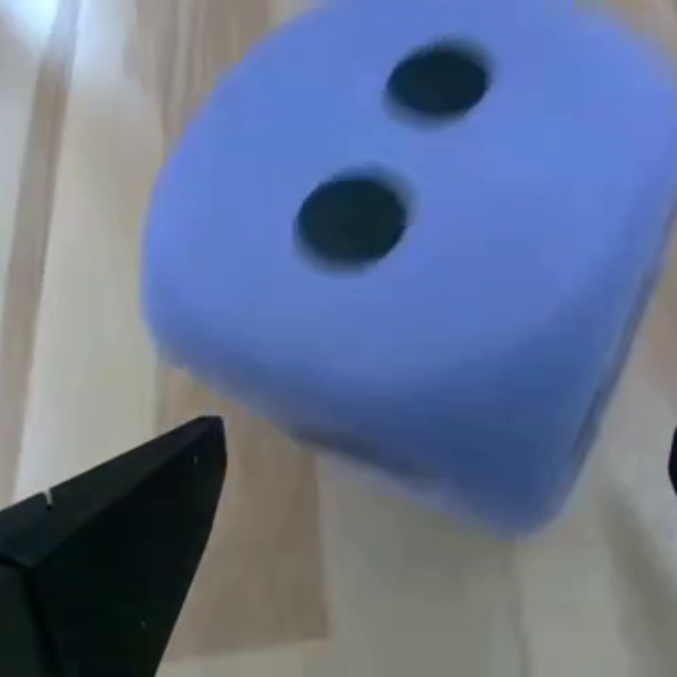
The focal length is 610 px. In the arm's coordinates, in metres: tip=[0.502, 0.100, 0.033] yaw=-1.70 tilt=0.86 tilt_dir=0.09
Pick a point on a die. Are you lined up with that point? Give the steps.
Die: pixel (412, 247)
Going straight down, the gripper lands at: (452, 444)
Gap right in the picture ≈ 0.001 m
Gap up in the picture ≈ 0.018 m
Picture right, in the arm's axes = (cos(yaw), sin(yaw)) = (cos(-1.70), sin(-1.70)) = (-0.129, -0.992)
Picture up, in the arm's axes = (-sin(yaw), cos(yaw)) = (0.992, -0.129)
Move = gap right · picture right + gap up · picture up = 0.001 · (-0.129, -0.992) + 0.018 · (0.992, -0.129) = (0.018, -0.003) m
Target = tip + move = (0.502, 0.100) + (0.018, -0.003) = (0.520, 0.097) m
Distance to move = √(0.018² + (-0.003)²) = 0.018 m
Lined up (within 0.02 m)? 0.018 < 0.02, so yes
